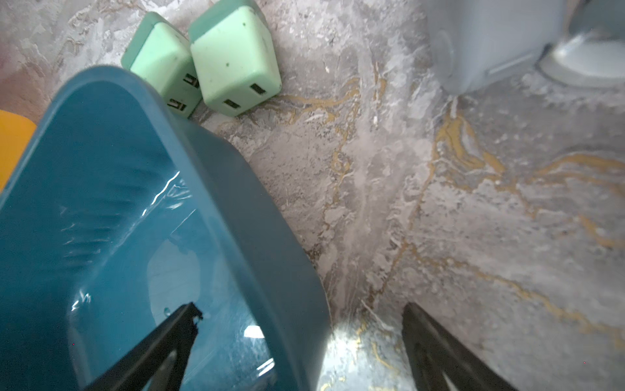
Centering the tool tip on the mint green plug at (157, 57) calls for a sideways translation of 0.087 metres to the left.
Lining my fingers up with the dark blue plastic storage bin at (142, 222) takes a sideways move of 0.125 metres to the left.
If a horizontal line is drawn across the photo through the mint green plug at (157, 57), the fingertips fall below it.
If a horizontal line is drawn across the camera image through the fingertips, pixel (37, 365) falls below it.
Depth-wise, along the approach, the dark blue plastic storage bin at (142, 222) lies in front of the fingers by 0.079 metres.
